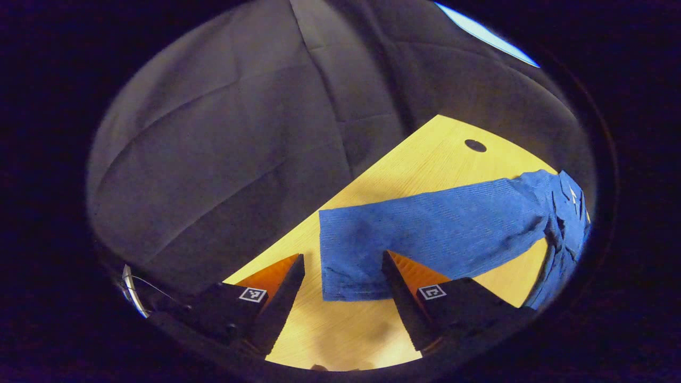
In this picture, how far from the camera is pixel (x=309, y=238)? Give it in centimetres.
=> roughly 18.9 centimetres
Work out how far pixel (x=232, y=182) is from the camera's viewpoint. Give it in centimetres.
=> roughly 44.1 centimetres
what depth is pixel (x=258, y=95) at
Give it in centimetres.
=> roughly 36.7 centimetres
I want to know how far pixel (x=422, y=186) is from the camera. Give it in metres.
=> roughly 0.212 metres
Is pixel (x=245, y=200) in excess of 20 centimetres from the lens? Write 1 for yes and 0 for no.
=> 1
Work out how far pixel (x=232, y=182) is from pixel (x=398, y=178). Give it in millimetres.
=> roughly 460 millimetres
